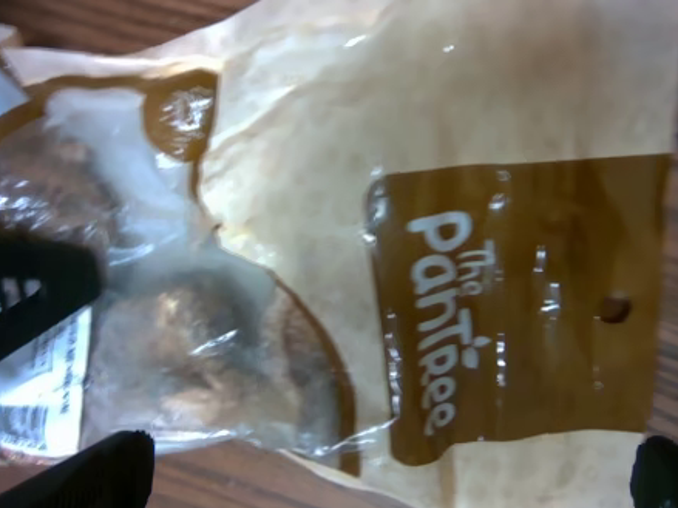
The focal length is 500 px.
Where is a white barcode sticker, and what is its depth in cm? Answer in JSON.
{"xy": [31, 388], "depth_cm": 15.6}
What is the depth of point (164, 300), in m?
0.143
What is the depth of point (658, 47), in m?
0.100
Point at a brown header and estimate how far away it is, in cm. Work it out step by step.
Position in the image: (518, 247)
Opposite edges: (381, 321), (658, 295)
Span in the image = √((658 - 381)² + (321 - 295)²) = 278 px
Actual span ≈ 6.6 cm
Depth = focal length × actual span / span in the image = 500 × 6.6 / 278 = 11.9 cm
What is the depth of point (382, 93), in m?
0.114
